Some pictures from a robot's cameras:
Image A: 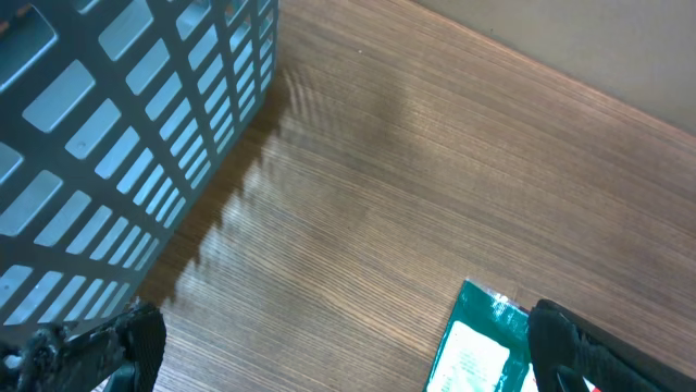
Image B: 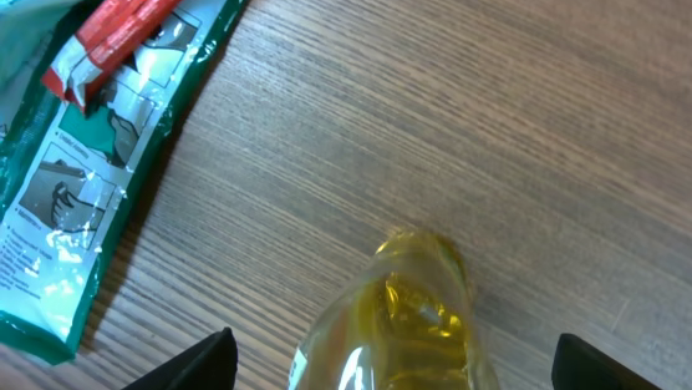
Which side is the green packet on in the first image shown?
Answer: right
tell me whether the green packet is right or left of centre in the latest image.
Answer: left
